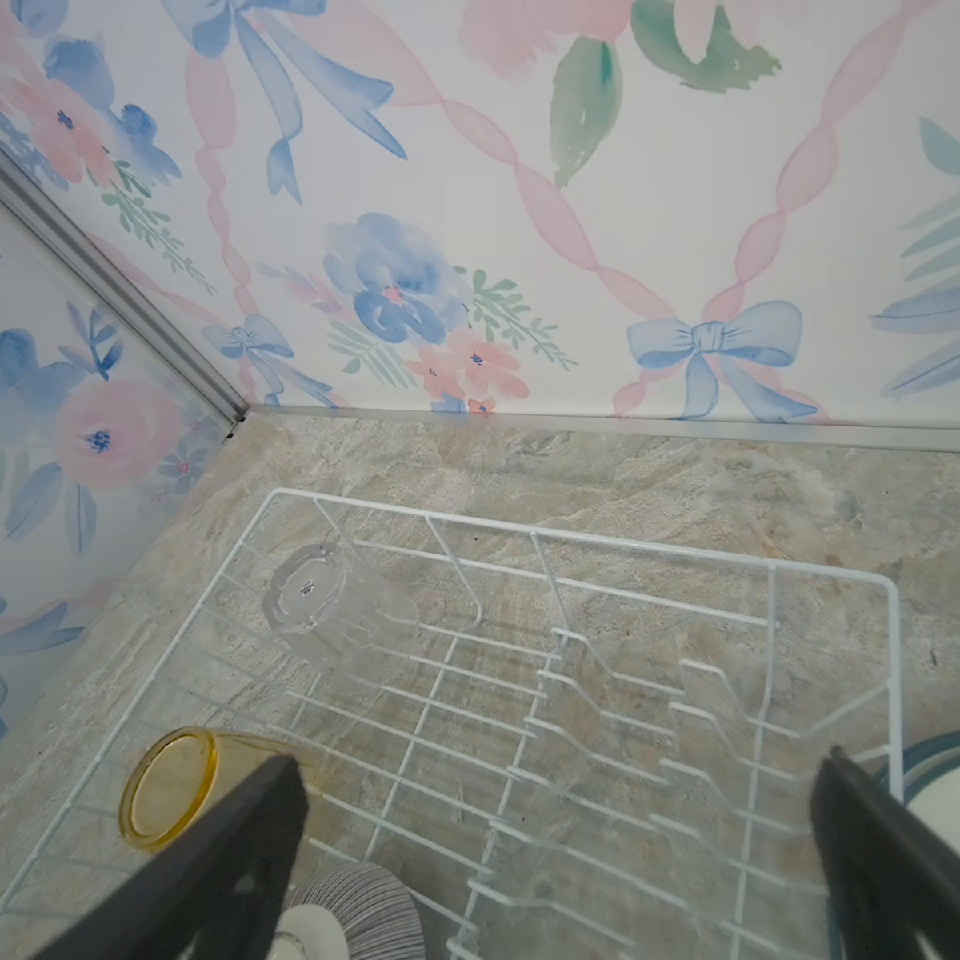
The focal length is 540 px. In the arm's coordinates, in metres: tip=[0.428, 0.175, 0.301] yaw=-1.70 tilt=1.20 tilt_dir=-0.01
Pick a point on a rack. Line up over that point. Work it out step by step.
Rack: at (574, 771)
Where the gripper would land: (697, 914)
Error right in the picture ≈ -0.070 m
Error up in the picture ≈ 0.074 m
Picture right, in the arm's axes = (cos(yaw), sin(yaw)) = (cos(-1.70), sin(-1.70)) = (-0.129, -0.992)
Picture up, in the arm's axes = (-sin(yaw), cos(yaw)) = (0.992, -0.129)
Move = error right * picture right + error up * picture up = -0.070 * (-0.129, -0.992) + 0.074 * (0.992, -0.129) = (0.082, 0.060) m
Target = tip + move = (0.428, 0.175) + (0.082, 0.060) = (0.510, 0.235) m
Distance to move = sqrt(0.082^2 + 0.060^2) = 0.102 m
Lined up already (within 0.02 m)? 0.102 >= 0.02, so no
